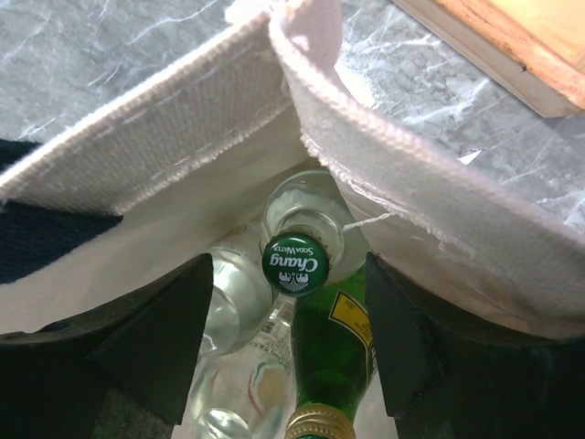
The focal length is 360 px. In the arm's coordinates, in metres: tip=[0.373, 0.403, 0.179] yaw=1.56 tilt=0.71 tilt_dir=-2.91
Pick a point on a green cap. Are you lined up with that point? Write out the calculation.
Green cap: at (295, 260)
Spot straight below the gripper: (286, 261)
Error right in the image ~ 0.005 m
Error up in the image ~ 0.004 m
Image right, in the arm's axes = (cos(yaw), sin(yaw)) = (cos(1.56), sin(1.56)) = (0.011, 1.000)
Image up, in the arm's axes = (-sin(yaw), cos(yaw)) = (-1.000, 0.011)
Move = error right * image right + error up * image up = 0.005 * (0.011, 1.000) + 0.004 * (-1.000, 0.011) = (-0.004, 0.005) m
New position = tip + move = (0.373, 0.403) + (-0.004, 0.005) = (0.369, 0.408) m
Length of the move = sqrt((-0.004)**2 + 0.005**2) = 0.006 m
Lined up (within 0.02 m)? 0.006 < 0.02, so yes
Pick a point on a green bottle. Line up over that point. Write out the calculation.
Green bottle: at (334, 352)
Spot straight below the gripper: (286, 261)
Error right in the image ~ 0.018 m
Error up in the image ~ -0.055 m
Image right, in the arm's axes = (cos(yaw), sin(yaw)) = (cos(1.56), sin(1.56)) = (0.011, 1.000)
Image up, in the arm's axes = (-sin(yaw), cos(yaw)) = (-1.000, 0.011)
Move = error right * image right + error up * image up = 0.018 * (0.011, 1.000) + (-0.055) * (-1.000, 0.011) = (0.055, 0.017) m
New position = tip + move = (0.373, 0.403) + (0.055, 0.017) = (0.428, 0.420) m
Length of the move = sqrt(0.055**2 + 0.017**2) = 0.058 m
Lined up already (within 0.02 m)? 0.058 >= 0.02, so no
